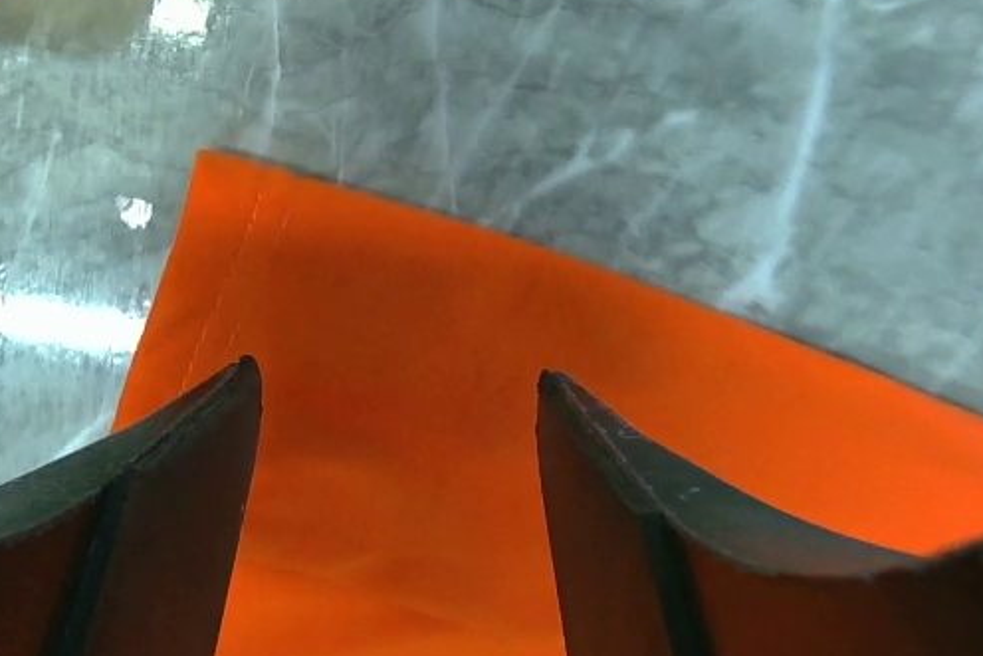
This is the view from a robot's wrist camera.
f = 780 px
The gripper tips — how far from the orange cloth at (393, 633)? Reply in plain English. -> From the fingertips, the distance to the orange cloth comes to 8.4 cm.
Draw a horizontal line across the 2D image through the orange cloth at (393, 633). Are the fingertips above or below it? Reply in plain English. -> The fingertips appear above the orange cloth at (393, 633) in the 2D image.
